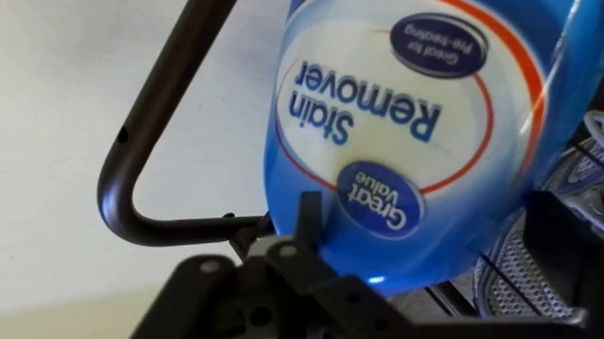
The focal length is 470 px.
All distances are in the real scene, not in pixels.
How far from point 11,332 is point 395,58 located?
0.833 metres

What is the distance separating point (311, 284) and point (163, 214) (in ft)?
2.317

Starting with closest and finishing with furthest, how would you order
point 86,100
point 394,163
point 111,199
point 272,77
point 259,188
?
point 394,163 < point 111,199 < point 86,100 < point 272,77 < point 259,188

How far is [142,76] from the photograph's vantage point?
1.875 feet

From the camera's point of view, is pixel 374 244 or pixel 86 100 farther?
pixel 86 100

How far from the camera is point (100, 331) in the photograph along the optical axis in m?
0.911

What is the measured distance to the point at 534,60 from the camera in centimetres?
12.3

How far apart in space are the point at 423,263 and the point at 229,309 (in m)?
0.066

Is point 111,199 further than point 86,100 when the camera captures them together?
No

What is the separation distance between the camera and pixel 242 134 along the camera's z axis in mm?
744

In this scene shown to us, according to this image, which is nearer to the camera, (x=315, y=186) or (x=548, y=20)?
(x=548, y=20)

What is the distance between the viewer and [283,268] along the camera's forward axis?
0.114 m

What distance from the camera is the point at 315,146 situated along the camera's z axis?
160mm

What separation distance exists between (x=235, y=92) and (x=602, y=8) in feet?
1.918

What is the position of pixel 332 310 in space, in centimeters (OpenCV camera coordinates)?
(0.6, 2.7, 9.1)

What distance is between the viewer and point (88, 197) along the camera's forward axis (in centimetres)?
66.2

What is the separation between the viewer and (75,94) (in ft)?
1.775

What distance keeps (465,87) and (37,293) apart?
781 millimetres

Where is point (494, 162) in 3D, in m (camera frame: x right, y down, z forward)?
(0.056, -0.002, 0.134)

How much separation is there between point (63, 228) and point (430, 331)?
689mm

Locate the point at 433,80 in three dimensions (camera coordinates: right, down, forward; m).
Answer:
(0.039, -0.026, 0.136)

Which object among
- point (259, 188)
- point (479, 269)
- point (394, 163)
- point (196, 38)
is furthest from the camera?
point (259, 188)

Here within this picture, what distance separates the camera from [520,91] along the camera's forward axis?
12.6 cm
